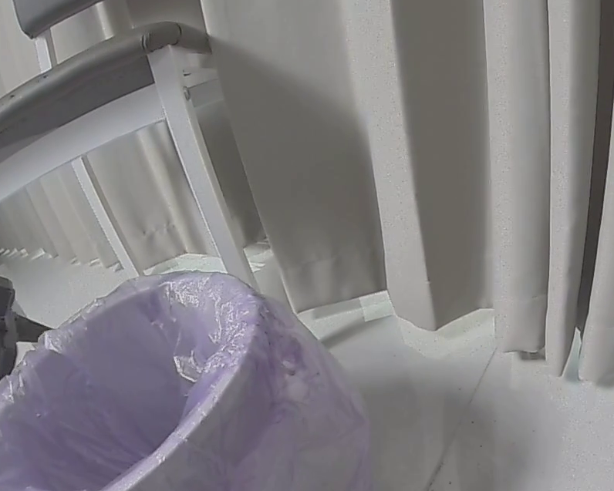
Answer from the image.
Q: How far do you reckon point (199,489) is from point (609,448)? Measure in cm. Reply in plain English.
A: Between point (199,489) and point (609,448), the distance is 38.9 cm.
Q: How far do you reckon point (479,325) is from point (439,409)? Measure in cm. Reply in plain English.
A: Between point (479,325) and point (439,409), the distance is 16.5 cm.
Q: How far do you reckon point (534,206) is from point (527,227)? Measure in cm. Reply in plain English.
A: Between point (534,206) and point (527,227), the distance is 2.4 cm.
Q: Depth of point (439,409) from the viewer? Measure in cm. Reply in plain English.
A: The camera is separated from point (439,409) by 41.8 cm.
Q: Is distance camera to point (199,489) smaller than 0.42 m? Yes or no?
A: Yes.
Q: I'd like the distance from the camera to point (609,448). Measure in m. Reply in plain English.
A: The distance from the camera to point (609,448) is 0.287 m.
